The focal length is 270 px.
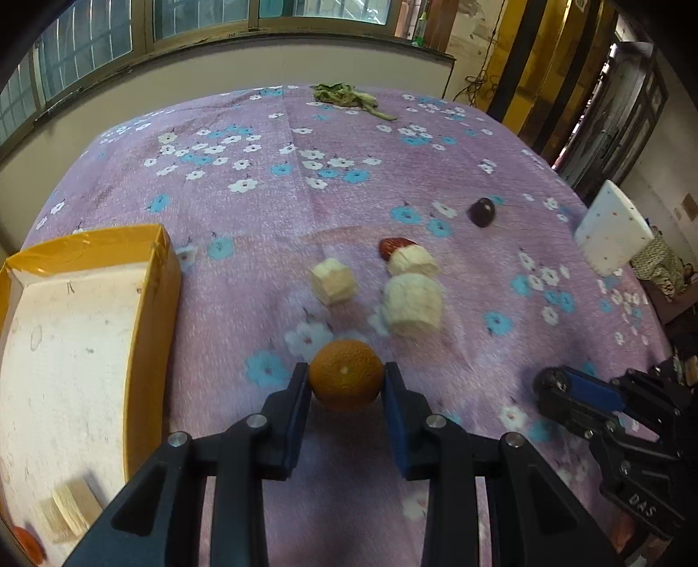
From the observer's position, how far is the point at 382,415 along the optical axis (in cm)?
13.1

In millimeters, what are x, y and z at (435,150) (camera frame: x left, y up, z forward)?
(-119, 197, 298)

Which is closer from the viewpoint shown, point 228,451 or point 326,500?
point 228,451

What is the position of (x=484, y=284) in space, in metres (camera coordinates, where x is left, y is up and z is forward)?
(-0.108, 0.012, 0.186)

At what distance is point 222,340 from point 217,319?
0.01m

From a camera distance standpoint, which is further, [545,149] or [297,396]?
[545,149]

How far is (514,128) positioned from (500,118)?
108 mm

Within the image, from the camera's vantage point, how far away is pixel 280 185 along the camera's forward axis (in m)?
0.22

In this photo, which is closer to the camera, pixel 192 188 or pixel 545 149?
pixel 192 188

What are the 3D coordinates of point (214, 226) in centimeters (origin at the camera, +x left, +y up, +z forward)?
(9.9, 5.6, 18.3)

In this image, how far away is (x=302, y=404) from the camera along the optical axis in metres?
0.09

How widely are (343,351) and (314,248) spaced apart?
95 mm

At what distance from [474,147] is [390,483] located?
0.44 meters

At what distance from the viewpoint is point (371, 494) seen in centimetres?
10.9

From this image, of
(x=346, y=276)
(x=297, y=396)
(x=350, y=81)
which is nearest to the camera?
(x=297, y=396)

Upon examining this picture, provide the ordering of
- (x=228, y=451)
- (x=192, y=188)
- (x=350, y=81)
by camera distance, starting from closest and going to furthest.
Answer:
(x=228, y=451) < (x=192, y=188) < (x=350, y=81)

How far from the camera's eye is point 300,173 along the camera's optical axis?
8.97 inches

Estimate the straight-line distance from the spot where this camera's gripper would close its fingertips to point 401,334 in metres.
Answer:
0.04

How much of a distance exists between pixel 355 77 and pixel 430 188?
103.6 cm

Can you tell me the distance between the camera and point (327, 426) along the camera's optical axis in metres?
0.13

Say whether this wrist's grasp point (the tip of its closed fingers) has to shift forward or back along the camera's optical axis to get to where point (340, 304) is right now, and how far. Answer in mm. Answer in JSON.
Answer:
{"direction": "forward", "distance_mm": 30}

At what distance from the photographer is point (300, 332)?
15.0 centimetres

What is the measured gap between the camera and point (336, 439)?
0.12 meters

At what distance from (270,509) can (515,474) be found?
0.11 metres

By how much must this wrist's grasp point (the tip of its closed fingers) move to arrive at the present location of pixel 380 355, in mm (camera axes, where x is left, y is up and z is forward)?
(-20, 4, 18)

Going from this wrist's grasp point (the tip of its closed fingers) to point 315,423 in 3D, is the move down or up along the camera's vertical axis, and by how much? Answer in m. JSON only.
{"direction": "down", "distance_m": 0.028}

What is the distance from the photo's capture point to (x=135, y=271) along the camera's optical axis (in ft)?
0.50
